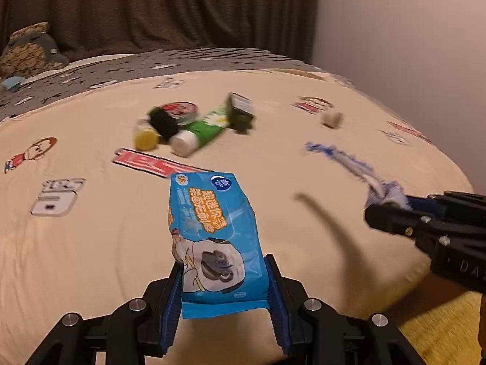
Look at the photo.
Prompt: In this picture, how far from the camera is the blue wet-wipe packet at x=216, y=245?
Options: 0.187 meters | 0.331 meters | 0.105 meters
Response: 0.105 meters

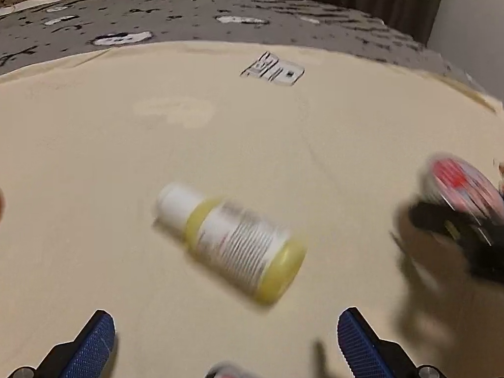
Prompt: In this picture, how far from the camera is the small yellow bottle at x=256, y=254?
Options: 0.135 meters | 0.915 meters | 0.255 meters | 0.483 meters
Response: 0.135 meters

